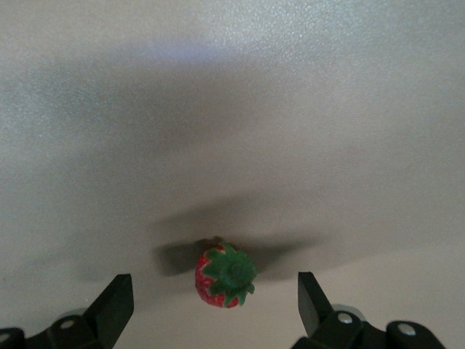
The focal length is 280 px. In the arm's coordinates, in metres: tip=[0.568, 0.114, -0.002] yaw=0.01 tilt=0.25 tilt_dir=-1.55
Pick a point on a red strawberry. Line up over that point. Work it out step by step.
Red strawberry: pixel (225, 272)
Going straight down, the gripper lands at: (215, 278)
Error right in the picture ≈ 0.006 m
Error up in the picture ≈ 0.016 m
Picture right, in the arm's axes = (cos(yaw), sin(yaw)) = (cos(0.01), sin(0.01)) = (1.000, 0.010)
Picture up, in the arm's axes = (-sin(yaw), cos(yaw)) = (-0.010, 1.000)
Move = error right × picture right + error up × picture up = 0.006 × (1.000, 0.010) + 0.016 × (-0.010, 1.000) = (0.006, 0.016) m
Target = tip + move = (0.568, 0.114) + (0.006, 0.016) = (0.574, 0.130) m
Length of the move = √(0.006² + 0.016²) = 0.017 m
Lined up to begin with (within 0.02 m)? 0.017 < 0.02, so yes
